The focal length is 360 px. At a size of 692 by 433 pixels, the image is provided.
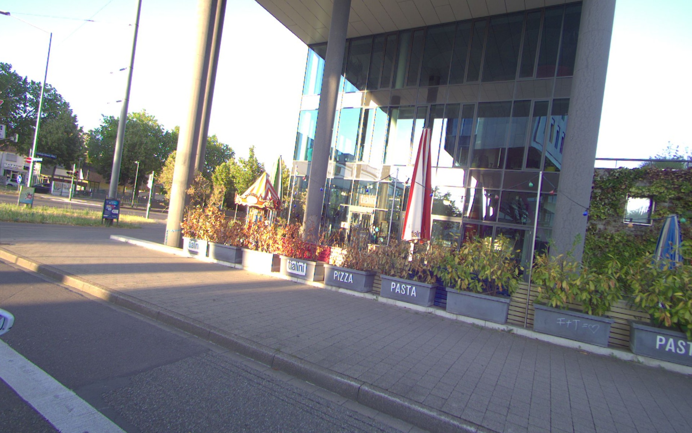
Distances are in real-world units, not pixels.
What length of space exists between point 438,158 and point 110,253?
40.4 ft

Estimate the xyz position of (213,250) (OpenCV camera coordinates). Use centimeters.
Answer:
(-350, 61, 931)

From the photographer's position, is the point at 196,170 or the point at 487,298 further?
the point at 196,170

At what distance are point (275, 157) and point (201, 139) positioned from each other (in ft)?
10.1

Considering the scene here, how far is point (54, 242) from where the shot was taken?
31.4 ft

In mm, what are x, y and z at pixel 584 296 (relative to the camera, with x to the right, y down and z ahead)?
(3540, 1005, 5309)

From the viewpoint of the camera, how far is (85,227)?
603 inches

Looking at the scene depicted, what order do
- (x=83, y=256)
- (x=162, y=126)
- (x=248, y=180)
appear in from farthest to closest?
(x=162, y=126), (x=248, y=180), (x=83, y=256)

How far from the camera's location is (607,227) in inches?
649

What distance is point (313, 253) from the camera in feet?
26.3

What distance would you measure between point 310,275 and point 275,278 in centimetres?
98

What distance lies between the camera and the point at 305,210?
13.0 metres

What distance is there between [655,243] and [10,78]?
2908 inches

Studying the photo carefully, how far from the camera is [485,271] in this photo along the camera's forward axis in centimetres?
607

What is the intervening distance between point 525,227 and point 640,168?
1128cm

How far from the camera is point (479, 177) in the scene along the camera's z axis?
14.5 meters

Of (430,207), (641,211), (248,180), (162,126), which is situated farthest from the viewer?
(162,126)

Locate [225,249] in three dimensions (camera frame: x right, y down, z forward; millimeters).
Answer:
(-3112, 578, 9071)

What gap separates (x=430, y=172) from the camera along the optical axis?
1068 centimetres

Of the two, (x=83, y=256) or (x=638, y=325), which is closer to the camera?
(x=638, y=325)

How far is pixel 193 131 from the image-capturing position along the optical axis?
11.5 metres

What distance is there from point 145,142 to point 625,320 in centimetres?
6729

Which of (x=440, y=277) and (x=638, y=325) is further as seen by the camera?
(x=440, y=277)
